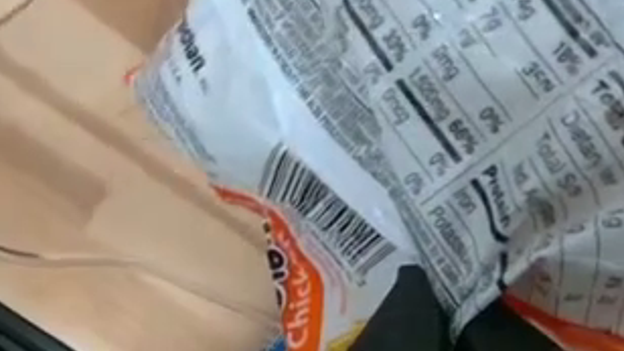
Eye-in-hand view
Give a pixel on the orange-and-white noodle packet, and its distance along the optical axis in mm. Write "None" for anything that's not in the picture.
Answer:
(533,80), 89mm
